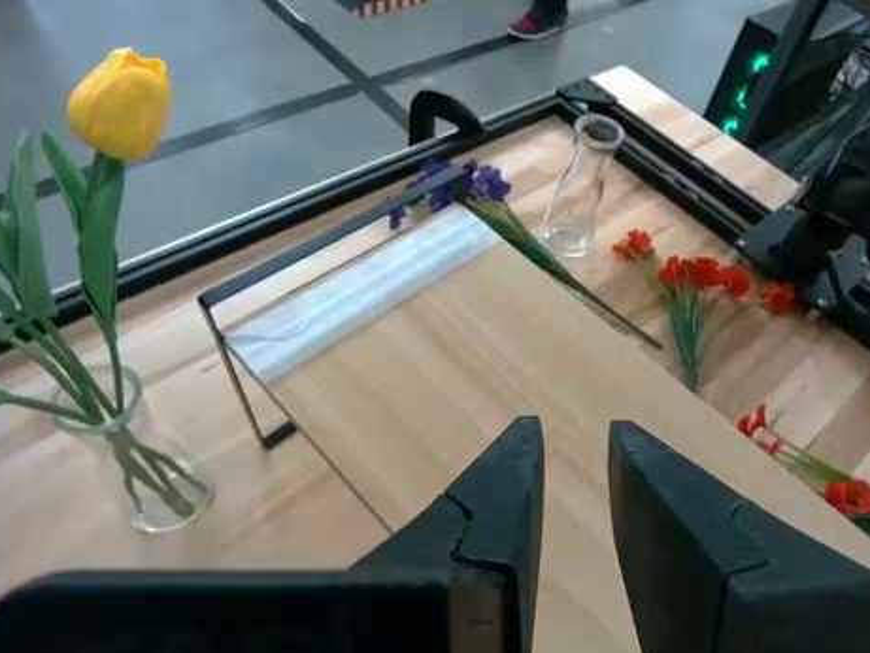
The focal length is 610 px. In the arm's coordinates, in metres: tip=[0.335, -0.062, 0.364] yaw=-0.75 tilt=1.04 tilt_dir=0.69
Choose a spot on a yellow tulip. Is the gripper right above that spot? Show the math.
Yellow tulip: pixel (117, 110)
Spot straight below the gripper: below the picture
Error right in the picture ≈ -0.167 m
Error up in the picture ≈ 0.176 m
Picture right, in the arm's axes = (cos(yaw), sin(yaw)) = (cos(-0.75), sin(-0.75)) = (0.732, -0.682)
Picture up, in the arm's axes = (-sin(yaw), cos(yaw)) = (0.682, 0.732)
Move = error right × picture right + error up × picture up = -0.167 × (0.732, -0.682) + 0.176 × (0.682, 0.732) = (-0.002, 0.243) m
New position = tip + move = (0.335, -0.062) + (-0.002, 0.243) = (0.333, 0.181) m
Length of the move = √((-0.002)² + 0.243²) = 0.243 m
Lined up (within 0.02 m)? 0.243 ≥ 0.02, so no
